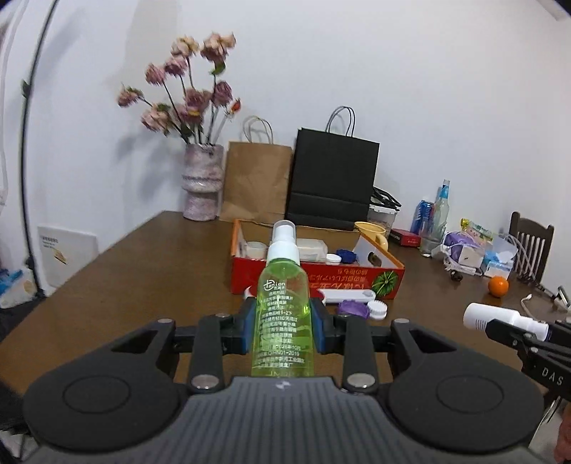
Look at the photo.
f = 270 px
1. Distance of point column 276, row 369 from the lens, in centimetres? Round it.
11 cm
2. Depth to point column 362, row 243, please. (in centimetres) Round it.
67 cm
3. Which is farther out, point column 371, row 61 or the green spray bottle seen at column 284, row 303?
point column 371, row 61
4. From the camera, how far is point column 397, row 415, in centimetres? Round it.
4 cm
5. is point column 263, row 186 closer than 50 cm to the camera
no
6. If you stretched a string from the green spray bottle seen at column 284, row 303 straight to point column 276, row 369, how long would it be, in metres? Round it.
0.04 m
